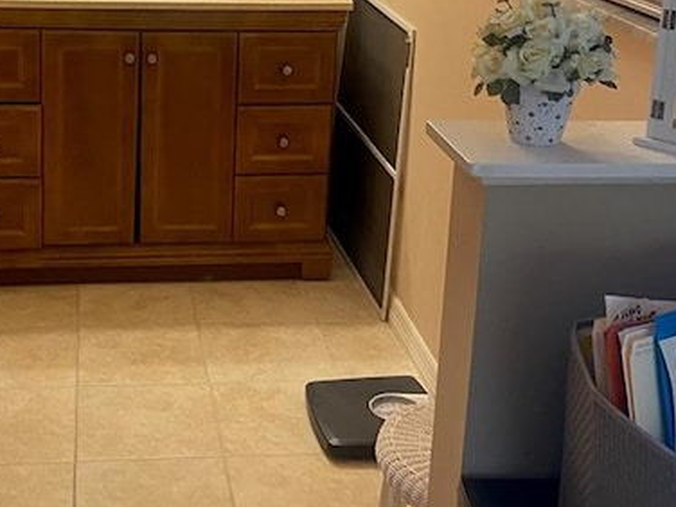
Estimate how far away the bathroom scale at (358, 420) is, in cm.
281.4
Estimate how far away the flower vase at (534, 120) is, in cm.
144.6
